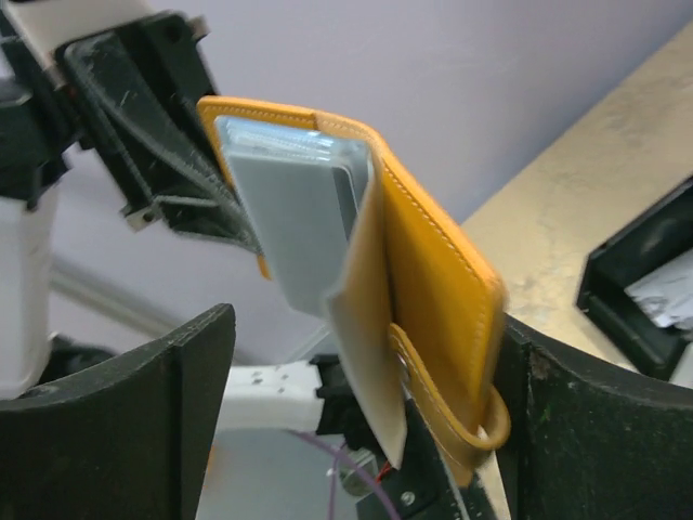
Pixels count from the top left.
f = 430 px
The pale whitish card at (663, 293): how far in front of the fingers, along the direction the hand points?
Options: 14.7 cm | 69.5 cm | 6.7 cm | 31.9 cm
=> 14.7 cm
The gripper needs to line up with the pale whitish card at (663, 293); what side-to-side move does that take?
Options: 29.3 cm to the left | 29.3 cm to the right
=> 29.3 cm to the right
